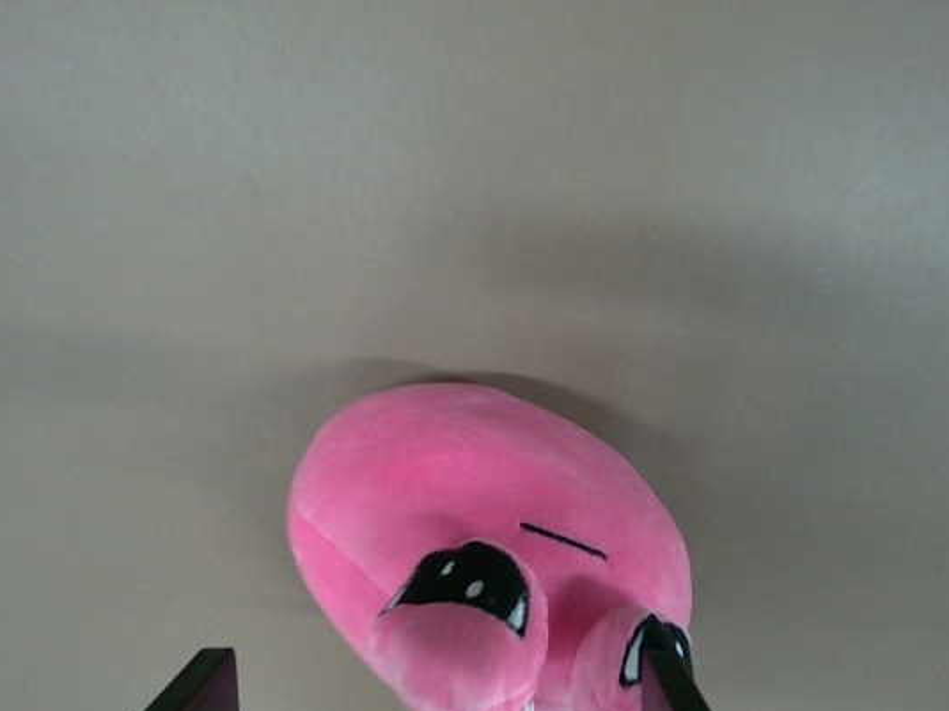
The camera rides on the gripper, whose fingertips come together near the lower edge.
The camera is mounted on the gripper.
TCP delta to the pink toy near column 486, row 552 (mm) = 12 right, 20 up, 54 forward
